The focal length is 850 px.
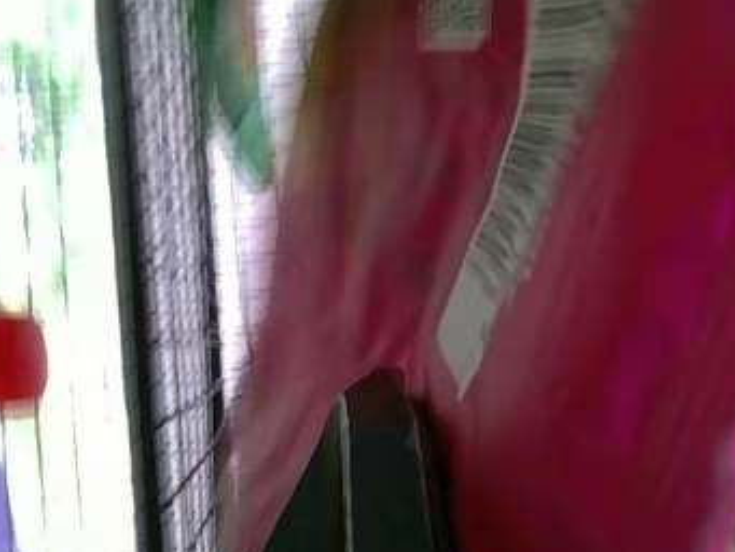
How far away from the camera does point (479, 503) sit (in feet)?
0.22

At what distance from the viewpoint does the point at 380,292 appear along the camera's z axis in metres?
0.11

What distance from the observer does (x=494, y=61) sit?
0.294 feet

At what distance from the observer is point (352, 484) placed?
7.2 cm

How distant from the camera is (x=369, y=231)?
11.9cm

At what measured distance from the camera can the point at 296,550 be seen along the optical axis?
0.07 meters

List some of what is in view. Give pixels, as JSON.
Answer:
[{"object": "pink bag", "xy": [598, 257]}]

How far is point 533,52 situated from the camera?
0.08m
